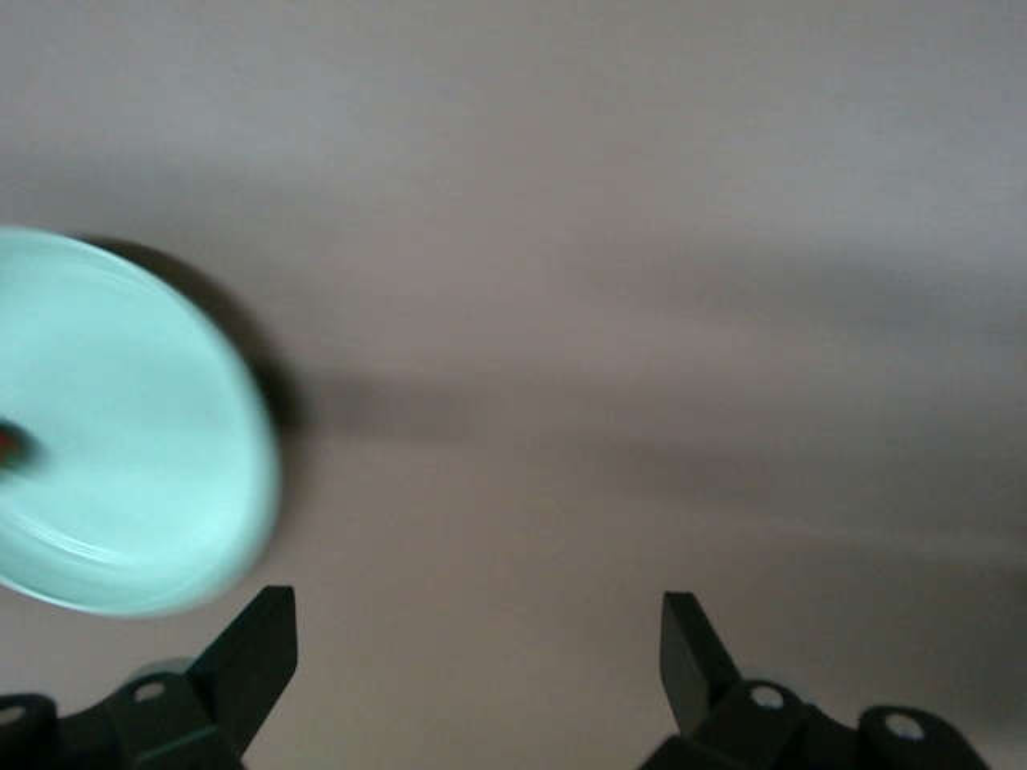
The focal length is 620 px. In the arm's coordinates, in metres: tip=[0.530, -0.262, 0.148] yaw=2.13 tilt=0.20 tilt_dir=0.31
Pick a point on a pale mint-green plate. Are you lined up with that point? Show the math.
Pale mint-green plate: pixel (137, 509)
Going straight down, the gripper lands at: (512, 431)
Offset right in the picture ≈ -0.201 m
Offset up in the picture ≈ -0.042 m
Picture right, in the arm's axes = (cos(yaw), sin(yaw)) = (cos(2.13), sin(2.13)) = (-0.531, 0.848)
Picture up, in the arm's axes = (-sin(yaw), cos(yaw)) = (-0.848, -0.531)
Move = offset right × picture right + offset up × picture up = -0.201 × (-0.531, 0.848) + (-0.042) × (-0.848, -0.531) = (0.142, -0.148) m
New position = tip + move = (0.530, -0.262) + (0.142, -0.148) = (0.672, -0.410) m
Length of the move = √(0.142² + (-0.148)²) = 0.205 m
Lined up (within 0.02 m)? 0.205 ≥ 0.02, so no
